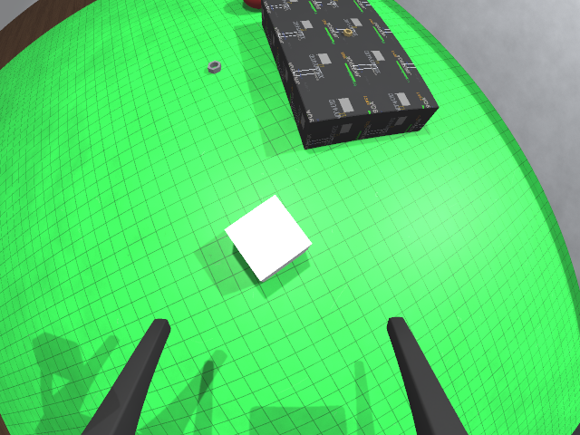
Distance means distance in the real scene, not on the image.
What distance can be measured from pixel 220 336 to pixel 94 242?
0.573 ft

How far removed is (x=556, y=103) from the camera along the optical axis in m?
0.294

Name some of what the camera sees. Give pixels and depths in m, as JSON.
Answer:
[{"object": "box", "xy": [343, 72], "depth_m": 0.255}, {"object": "cube", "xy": [268, 238], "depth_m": 0.214}, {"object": "nut", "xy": [347, 33], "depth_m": 0.267}]

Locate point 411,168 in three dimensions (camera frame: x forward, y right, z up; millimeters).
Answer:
(291, 140, 57)

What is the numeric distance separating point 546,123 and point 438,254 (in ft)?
1.287

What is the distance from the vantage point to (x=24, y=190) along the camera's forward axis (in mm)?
262

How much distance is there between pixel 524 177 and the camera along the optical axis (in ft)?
0.989

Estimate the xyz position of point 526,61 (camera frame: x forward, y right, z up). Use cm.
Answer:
(31.2, 43.2, 28.6)

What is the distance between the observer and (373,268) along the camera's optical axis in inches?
10.27

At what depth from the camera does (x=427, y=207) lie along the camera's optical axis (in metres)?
0.280

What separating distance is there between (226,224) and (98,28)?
47.9 cm

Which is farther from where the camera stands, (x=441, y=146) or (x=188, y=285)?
(x=441, y=146)

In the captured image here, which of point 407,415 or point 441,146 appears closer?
point 407,415

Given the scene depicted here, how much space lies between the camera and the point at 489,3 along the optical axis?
305 mm

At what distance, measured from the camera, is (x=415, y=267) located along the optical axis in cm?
26.3

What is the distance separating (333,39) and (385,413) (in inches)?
16.30

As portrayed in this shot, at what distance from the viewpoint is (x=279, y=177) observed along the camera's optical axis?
28.0 centimetres

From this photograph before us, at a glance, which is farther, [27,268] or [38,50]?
[38,50]
